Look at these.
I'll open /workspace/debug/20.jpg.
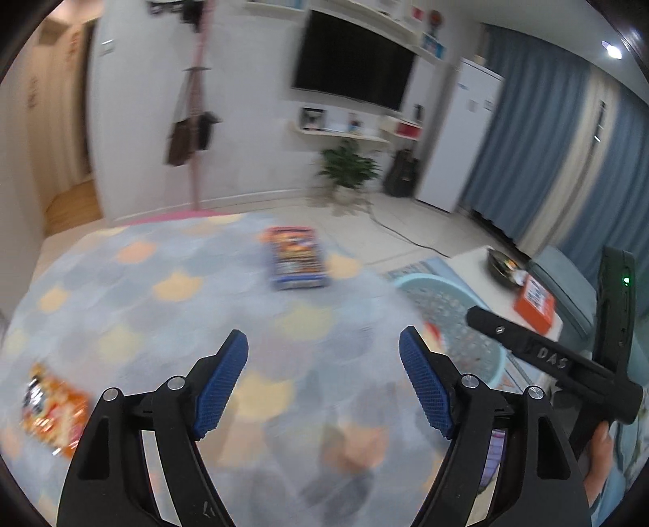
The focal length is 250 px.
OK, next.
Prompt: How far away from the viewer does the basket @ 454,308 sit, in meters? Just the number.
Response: 0.49

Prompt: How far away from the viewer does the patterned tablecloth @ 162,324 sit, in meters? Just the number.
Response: 0.20

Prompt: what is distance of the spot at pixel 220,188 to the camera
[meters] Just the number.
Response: 1.63

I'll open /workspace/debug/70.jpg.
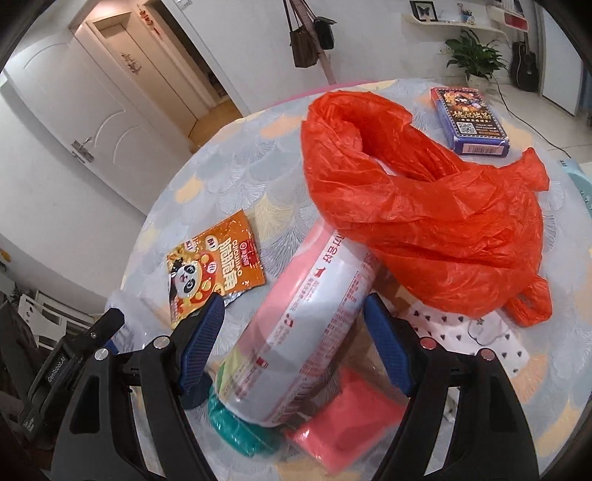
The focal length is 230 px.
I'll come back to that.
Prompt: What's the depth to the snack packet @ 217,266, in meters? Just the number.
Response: 0.19

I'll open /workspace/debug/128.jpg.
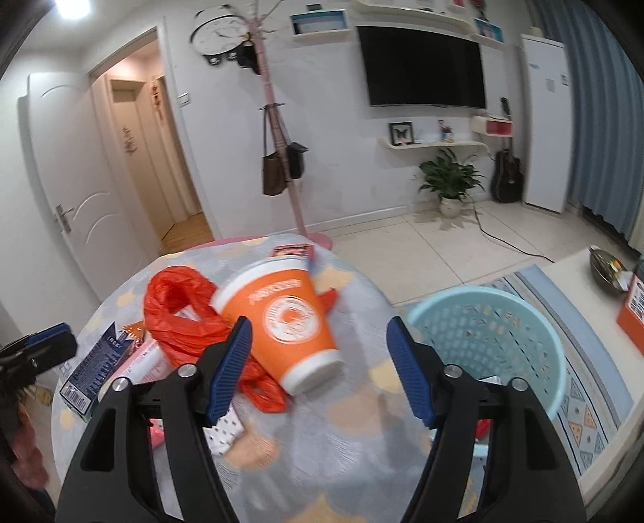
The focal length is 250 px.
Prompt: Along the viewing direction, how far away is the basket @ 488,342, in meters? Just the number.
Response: 0.36

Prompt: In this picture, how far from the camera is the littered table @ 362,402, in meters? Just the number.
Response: 0.18

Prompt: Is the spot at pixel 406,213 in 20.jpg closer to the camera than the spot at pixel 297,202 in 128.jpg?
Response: No.

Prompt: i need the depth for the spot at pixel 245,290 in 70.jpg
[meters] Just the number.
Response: 0.17

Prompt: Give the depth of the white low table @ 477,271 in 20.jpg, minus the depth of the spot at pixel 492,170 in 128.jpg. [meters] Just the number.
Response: -0.79

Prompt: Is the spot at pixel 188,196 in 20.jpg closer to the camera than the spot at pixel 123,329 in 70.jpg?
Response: No.

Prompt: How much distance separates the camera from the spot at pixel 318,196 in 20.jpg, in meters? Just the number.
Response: 2.11

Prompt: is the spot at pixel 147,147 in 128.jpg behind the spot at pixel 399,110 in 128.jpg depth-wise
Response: Yes.

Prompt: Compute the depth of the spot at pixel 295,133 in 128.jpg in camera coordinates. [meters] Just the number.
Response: 1.52

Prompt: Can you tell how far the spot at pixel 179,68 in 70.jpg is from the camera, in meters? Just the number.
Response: 2.00

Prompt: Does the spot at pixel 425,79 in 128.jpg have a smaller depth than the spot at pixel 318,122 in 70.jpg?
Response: No.

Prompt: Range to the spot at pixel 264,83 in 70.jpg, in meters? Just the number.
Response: 1.35

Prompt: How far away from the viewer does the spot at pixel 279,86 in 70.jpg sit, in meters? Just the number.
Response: 1.37

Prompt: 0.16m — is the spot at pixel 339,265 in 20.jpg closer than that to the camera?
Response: No.

